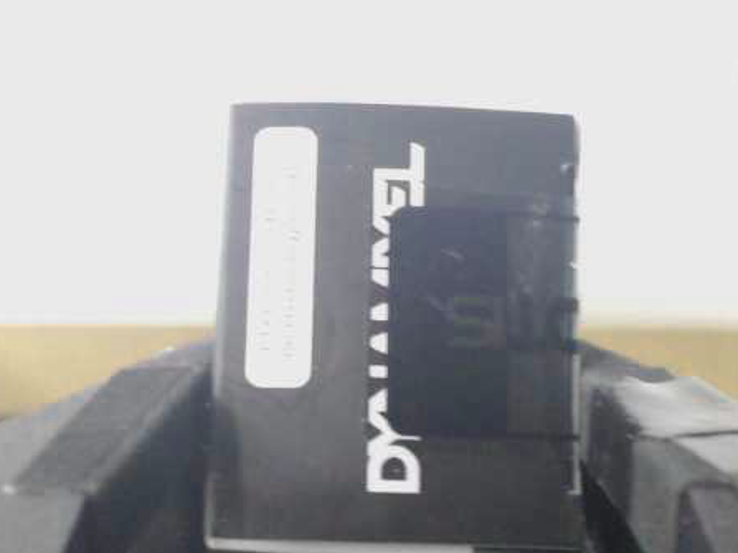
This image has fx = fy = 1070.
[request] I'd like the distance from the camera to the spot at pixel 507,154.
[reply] Around 13.5 centimetres
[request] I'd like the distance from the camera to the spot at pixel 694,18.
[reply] Around 26.7 centimetres
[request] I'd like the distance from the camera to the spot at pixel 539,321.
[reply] Around 13.0 centimetres
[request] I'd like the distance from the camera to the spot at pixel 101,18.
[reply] Around 24.8 centimetres
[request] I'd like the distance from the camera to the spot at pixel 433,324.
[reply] Around 13.0 centimetres
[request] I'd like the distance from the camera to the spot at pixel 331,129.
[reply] Around 13.6 centimetres
